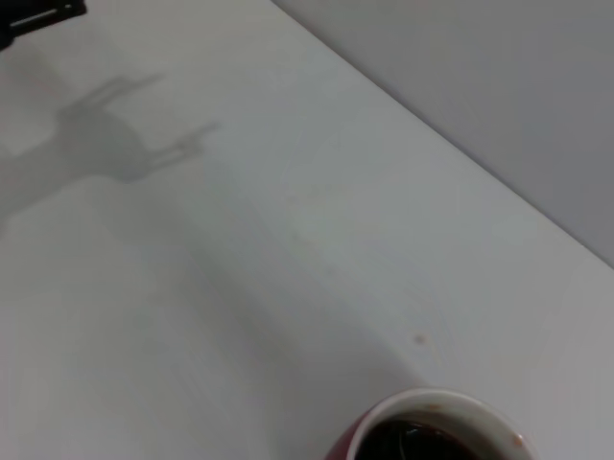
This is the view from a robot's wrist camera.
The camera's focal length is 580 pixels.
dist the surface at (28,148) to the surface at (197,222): 13.3 centimeters
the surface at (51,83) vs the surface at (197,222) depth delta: 6.3 centimeters
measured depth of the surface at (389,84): 47.8 centimeters
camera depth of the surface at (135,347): 32.8 centimeters
